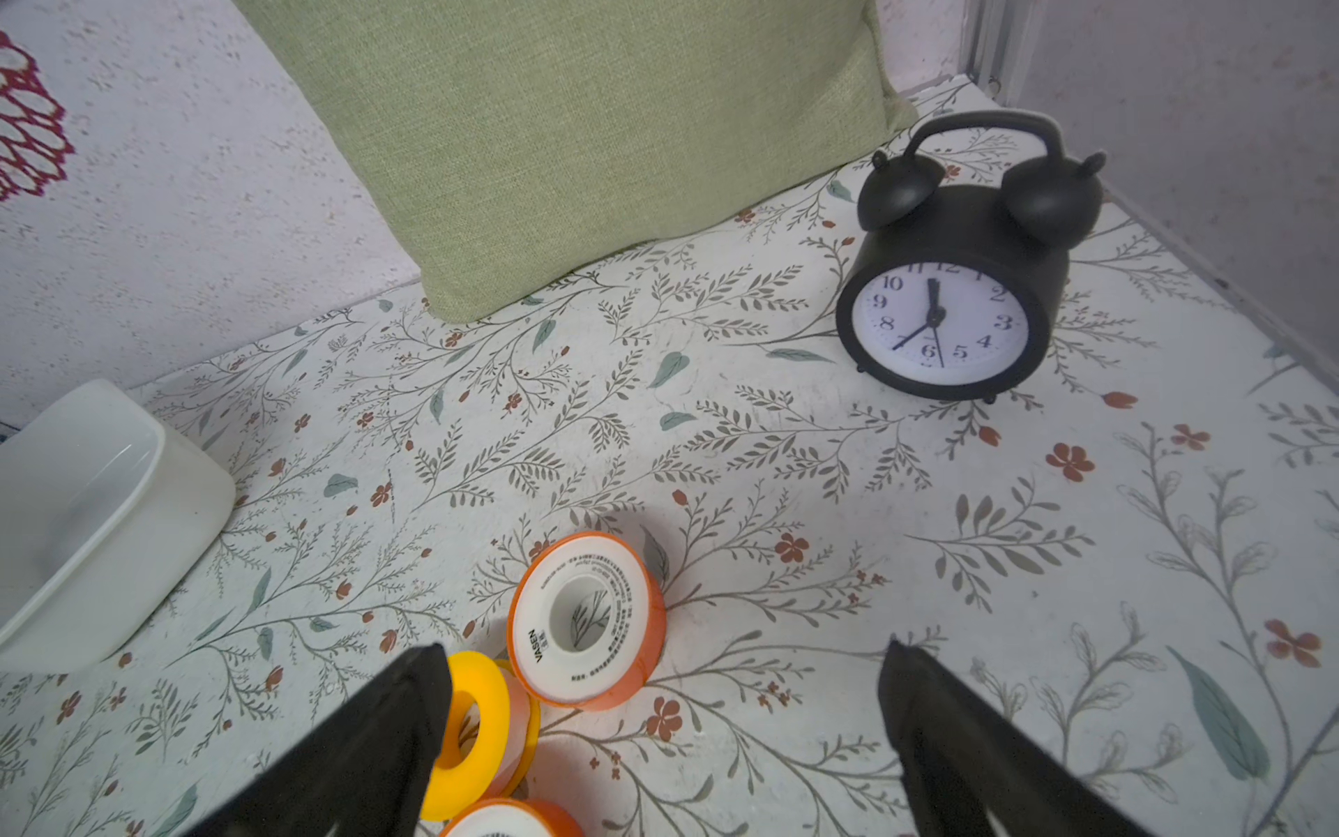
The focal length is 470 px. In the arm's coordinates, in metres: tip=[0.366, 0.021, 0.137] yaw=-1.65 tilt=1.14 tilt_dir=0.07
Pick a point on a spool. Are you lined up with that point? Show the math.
Spool: pixel (588, 605)
Going straight down, the gripper lands at: (761, 737)
Gap right in the picture ≈ -0.084 m
Gap up in the picture ≈ 0.056 m
Picture right, in the arm's axes = (cos(yaw), sin(yaw)) = (cos(-1.65), sin(-1.65)) = (-0.079, -0.997)
Picture up, in the arm's axes = (-sin(yaw), cos(yaw)) = (0.997, -0.079)
Move = gap right · picture right + gap up · picture up = -0.084 · (-0.079, -0.997) + 0.056 · (0.997, -0.079) = (0.062, 0.079) m
Goal = tip + move = (0.366, 0.021) + (0.062, 0.079) = (0.428, 0.100) m
Length of the move = √(0.062² + 0.079²) = 0.100 m
Lined up (within 0.02 m)? 0.100 ≥ 0.02, so no
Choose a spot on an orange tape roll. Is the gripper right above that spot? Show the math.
Orange tape roll: pixel (509, 812)
Going straight down, the gripper lands at: (761, 737)
Gap right in the picture ≈ -0.098 m
Gap up in the picture ≈ -0.023 m
Picture right, in the arm's axes = (cos(yaw), sin(yaw)) = (cos(-1.65), sin(-1.65)) = (-0.079, -0.997)
Picture up, in the arm's axes = (-sin(yaw), cos(yaw)) = (0.997, -0.079)
Move = gap right · picture right + gap up · picture up = -0.098 · (-0.079, -0.997) + (-0.023) · (0.997, -0.079) = (-0.015, 0.100) m
Goal = tip + move = (0.366, 0.021) + (-0.015, 0.100) = (0.351, 0.121) m
Length of the move = √((-0.015)² + 0.100²) = 0.101 m
Lined up (within 0.02 m)? 0.101 ≥ 0.02, so no
